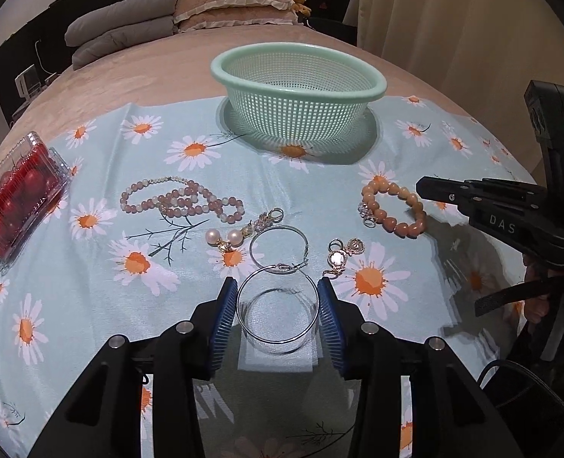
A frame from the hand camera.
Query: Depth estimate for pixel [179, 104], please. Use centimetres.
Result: 28 cm
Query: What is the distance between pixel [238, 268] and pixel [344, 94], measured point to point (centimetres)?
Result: 17 cm
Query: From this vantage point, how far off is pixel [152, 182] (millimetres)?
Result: 195 mm
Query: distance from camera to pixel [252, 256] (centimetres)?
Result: 17 cm
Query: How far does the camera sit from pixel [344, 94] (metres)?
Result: 0.17 m
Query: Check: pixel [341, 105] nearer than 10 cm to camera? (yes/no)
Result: no
